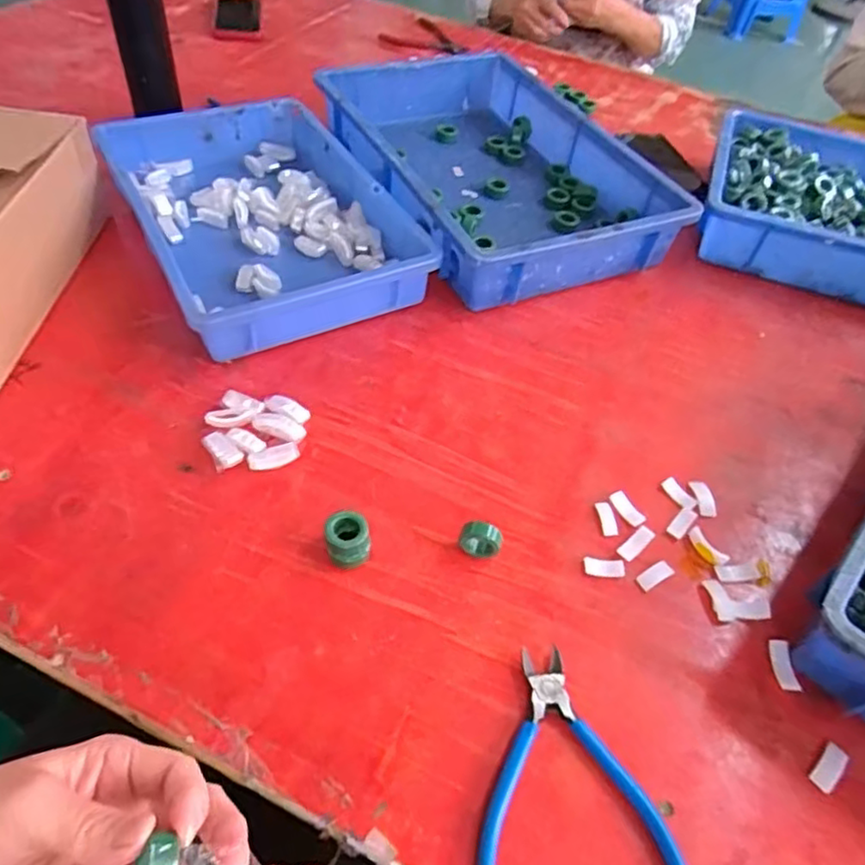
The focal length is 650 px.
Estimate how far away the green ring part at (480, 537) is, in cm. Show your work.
Endpoints: (457, 540), (502, 540)
True span: about 3.3 cm
Apparent span = 502 - 457 = 45 px
Depth = focal length * true span / apparent span = 650 * 3.3 / 45 = 47.7 cm
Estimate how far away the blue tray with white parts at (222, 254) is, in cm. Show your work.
Endpoints: (93, 131), (437, 267)
True span: about 39.6 cm
Apparent span = sqrt((437 - 93)^2 + (267 - 131)^2) = 370 px
Depth = focal length * true span / apparent span = 650 * 39.6 / 370 = 69.6 cm
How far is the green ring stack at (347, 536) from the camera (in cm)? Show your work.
Endpoints: (347, 510), (347, 569)
True span: about 4.2 cm
Apparent span = 569 - 510 = 59 px
Depth = focal length * true span / apparent span = 650 * 4.2 / 59 = 46.3 cm
